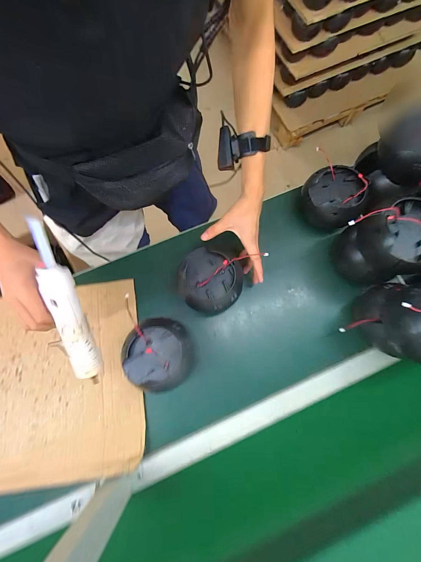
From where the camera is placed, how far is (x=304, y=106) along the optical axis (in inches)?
54.24

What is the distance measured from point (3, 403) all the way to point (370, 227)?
2.481ft

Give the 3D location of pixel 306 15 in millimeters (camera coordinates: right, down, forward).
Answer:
(374, -1035, 996)

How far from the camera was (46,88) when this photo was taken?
24.8 cm

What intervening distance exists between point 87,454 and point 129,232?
0.467 metres

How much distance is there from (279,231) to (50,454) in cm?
63.9

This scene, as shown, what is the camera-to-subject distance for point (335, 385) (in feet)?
1.666

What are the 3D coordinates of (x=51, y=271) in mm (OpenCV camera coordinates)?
(-210, -13, 336)

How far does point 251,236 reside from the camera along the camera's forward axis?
1.580 ft

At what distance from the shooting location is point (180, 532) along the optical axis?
1.550 ft

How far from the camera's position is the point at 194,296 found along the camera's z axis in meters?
0.488

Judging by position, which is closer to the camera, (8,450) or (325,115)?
(8,450)

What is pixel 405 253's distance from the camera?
415 mm

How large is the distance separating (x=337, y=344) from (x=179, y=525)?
461 millimetres

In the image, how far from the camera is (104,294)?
1.802 feet

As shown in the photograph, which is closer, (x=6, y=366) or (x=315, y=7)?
(x=6, y=366)

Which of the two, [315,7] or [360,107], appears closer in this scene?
[315,7]

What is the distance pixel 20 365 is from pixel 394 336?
694mm

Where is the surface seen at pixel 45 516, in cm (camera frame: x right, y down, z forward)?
(-29.7, 42.2, 45.8)

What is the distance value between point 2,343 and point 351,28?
1.729 m

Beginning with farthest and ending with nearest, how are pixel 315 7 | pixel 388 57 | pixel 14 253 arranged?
pixel 388 57 > pixel 315 7 > pixel 14 253

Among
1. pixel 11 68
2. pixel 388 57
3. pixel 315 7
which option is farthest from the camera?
pixel 388 57

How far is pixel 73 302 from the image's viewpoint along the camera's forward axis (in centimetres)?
34.6
